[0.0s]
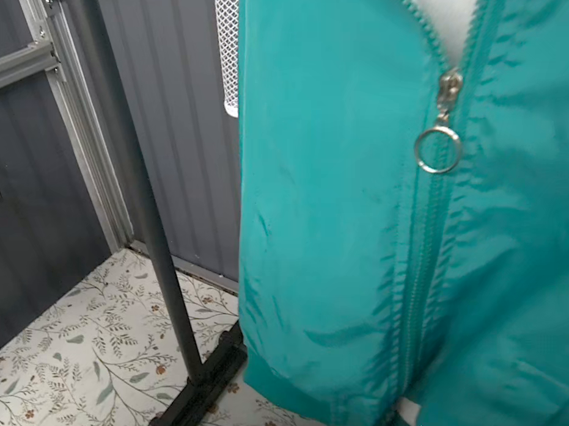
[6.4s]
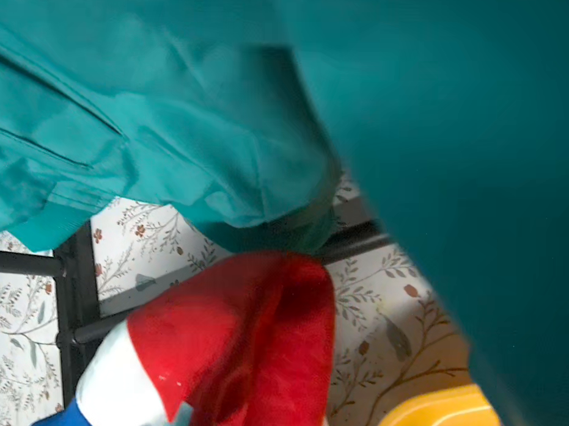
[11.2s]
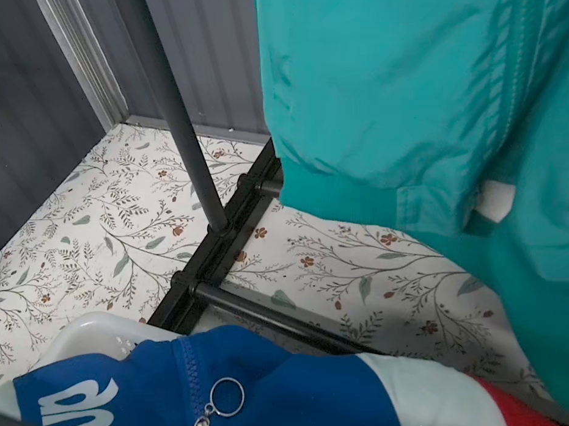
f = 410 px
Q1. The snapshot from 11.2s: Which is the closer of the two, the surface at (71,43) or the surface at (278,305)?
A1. the surface at (278,305)

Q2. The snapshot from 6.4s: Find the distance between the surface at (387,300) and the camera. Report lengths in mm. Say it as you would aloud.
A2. three hundred nine millimetres

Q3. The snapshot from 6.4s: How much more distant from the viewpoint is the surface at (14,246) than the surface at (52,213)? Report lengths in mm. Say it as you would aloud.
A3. three hundred twenty millimetres

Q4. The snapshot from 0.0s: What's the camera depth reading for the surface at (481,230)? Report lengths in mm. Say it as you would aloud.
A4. two hundred twenty-six millimetres

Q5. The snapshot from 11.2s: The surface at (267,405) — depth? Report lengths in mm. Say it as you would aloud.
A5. two hundred eighteen millimetres

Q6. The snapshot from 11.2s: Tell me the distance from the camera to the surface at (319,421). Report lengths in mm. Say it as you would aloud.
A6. two hundred twelve millimetres

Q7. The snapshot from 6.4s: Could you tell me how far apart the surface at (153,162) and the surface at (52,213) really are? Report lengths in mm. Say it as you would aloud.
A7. one hundred twenty-eight millimetres

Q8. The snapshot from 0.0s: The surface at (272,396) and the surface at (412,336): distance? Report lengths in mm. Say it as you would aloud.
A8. one hundred sixty-four millimetres

